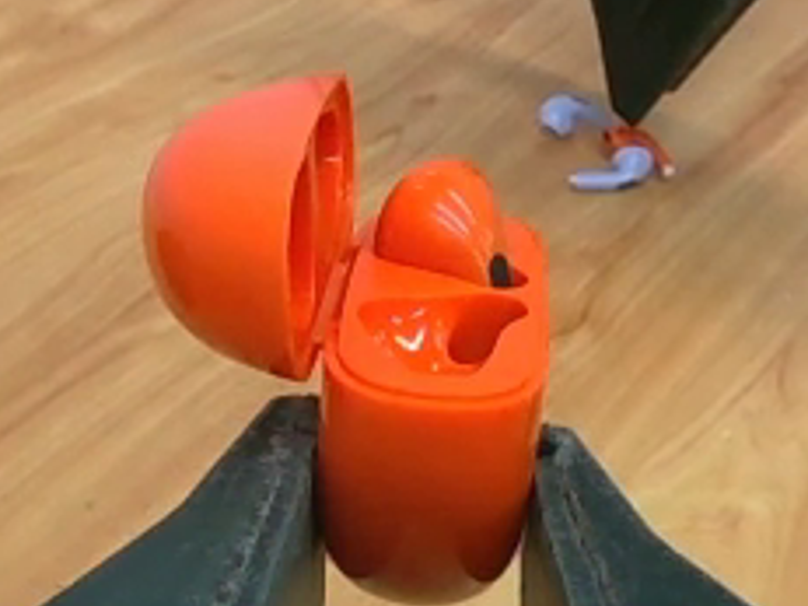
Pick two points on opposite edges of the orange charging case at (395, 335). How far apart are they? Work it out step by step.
Actual size ≈ 4.7 cm
Edges: (238, 94), (521, 529)
Apparent size = √((521 − 238)² + (529 − 94)²) = 519 px
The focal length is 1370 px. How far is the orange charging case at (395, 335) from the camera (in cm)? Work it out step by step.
Depth = focal length × actual size / apparent size = 1370 × 4.7 / 519 = 12.4 cm
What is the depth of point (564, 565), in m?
0.10
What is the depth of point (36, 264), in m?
0.46
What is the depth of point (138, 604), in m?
0.09
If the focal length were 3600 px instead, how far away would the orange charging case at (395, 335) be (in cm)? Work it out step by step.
Depth = focal length × actual size / apparent size = 3600 × 4.7 / 519 = 32.6 cm
